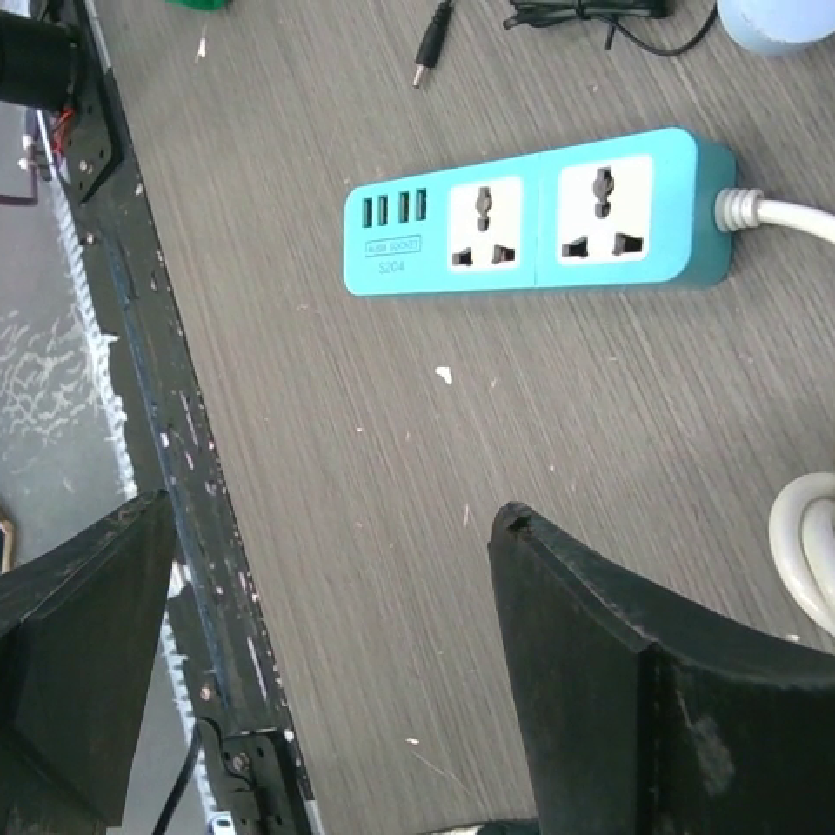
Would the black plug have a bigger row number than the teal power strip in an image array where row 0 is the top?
No
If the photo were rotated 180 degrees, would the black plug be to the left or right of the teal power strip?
Right
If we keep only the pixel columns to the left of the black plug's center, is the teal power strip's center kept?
No
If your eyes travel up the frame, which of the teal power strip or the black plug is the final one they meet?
The black plug
